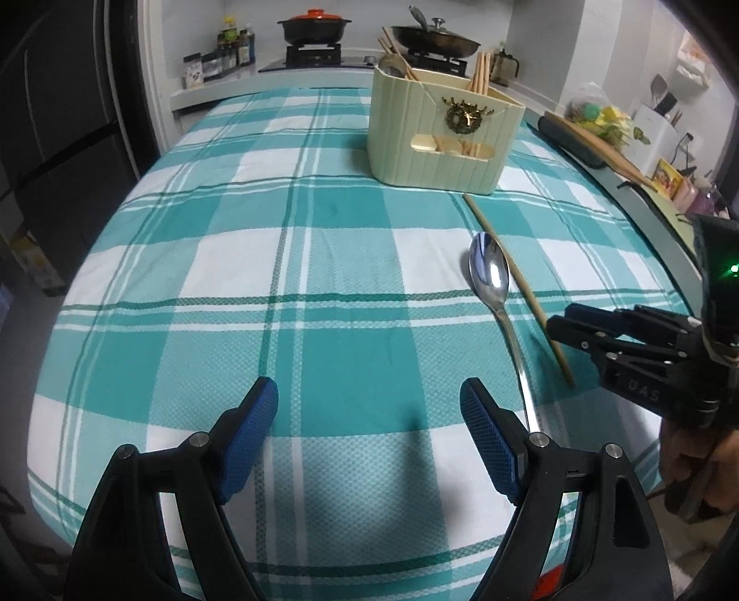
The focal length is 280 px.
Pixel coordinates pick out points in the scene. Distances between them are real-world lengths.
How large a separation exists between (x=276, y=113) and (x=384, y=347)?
0.52 meters

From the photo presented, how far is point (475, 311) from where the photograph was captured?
0.669 feet

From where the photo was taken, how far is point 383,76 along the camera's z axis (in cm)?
21.2

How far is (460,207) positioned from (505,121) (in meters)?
0.11

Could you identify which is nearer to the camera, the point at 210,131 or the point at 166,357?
the point at 166,357

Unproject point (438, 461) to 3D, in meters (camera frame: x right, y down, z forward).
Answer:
(0.040, 0.087, 0.140)

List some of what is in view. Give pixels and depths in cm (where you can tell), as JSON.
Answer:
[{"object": "checked tablecloth", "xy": [323, 230], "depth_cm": 24.4}, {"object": "red-lidded pot", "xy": [314, 25]}, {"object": "dark fridge", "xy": [60, 115]}, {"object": "wok", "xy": [434, 39]}, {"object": "wooden cutting board", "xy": [596, 138]}, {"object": "steel spoon", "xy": [488, 274], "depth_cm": 20.4}]

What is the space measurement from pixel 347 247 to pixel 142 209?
27.0 centimetres

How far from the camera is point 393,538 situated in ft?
0.37

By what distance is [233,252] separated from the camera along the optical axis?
0.725ft

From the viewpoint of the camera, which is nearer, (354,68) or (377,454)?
(377,454)

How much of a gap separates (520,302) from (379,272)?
0.12m

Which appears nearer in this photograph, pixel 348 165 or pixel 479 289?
pixel 479 289

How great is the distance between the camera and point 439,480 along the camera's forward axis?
0.13 m

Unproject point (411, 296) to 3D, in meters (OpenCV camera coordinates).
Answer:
(0.033, -0.007, 0.209)

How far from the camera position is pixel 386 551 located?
0.11m

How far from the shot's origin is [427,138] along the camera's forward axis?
259 millimetres

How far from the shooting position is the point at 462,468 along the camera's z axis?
0.451 ft
